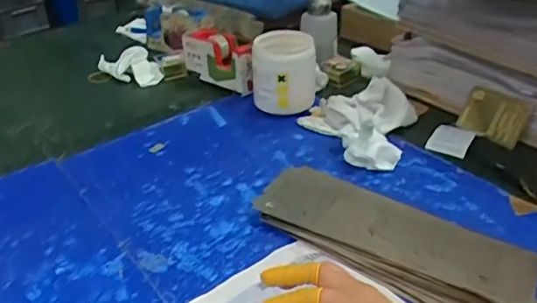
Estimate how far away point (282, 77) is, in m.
0.732
